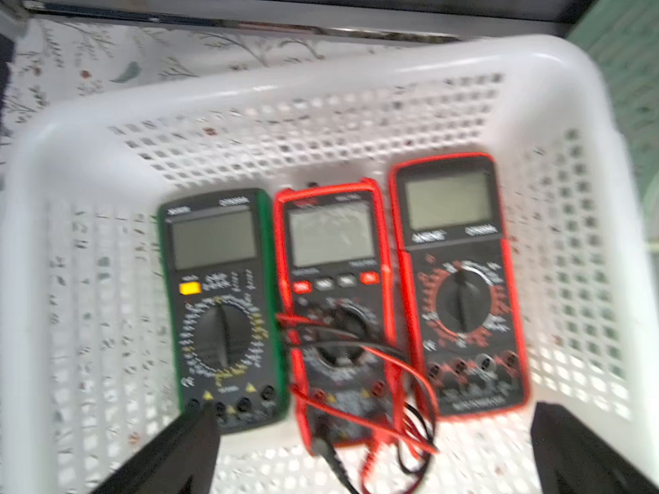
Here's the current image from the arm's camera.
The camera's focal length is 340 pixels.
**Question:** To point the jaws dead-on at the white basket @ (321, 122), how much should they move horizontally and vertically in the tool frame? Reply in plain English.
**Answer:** To line the gripper up with the white basket @ (321, 122) in its own frame, it should move 3.2 centimeters left and 4.6 centimeters up.

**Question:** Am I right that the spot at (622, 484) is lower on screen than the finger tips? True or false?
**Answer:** True.

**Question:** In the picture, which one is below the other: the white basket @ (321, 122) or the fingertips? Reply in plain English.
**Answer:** The fingertips appear below the white basket @ (321, 122) in the picture.

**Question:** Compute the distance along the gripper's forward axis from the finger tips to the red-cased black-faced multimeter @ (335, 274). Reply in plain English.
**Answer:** 13.2 centimeters.

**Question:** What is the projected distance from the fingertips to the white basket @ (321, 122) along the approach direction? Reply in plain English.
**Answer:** The white basket: 17.4 centimeters.

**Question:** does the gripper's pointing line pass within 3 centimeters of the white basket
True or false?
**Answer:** False

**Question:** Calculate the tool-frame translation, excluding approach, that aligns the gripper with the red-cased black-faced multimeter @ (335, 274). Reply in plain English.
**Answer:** The gripper should go 2.3 centimeters left and 4.2 centimeters down.

